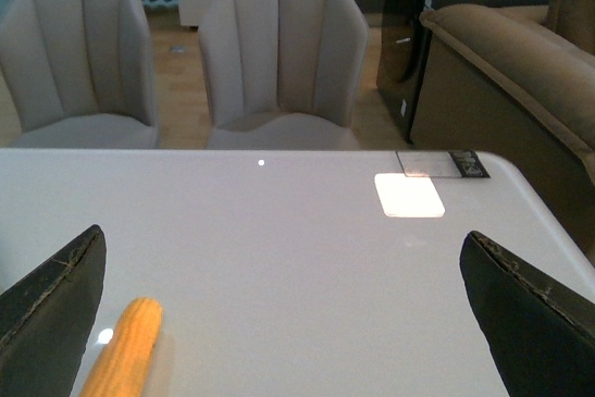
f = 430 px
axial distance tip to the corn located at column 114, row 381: 14 centimetres
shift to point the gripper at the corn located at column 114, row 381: 12 centimetres left, 29 centimetres down
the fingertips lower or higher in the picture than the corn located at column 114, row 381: higher
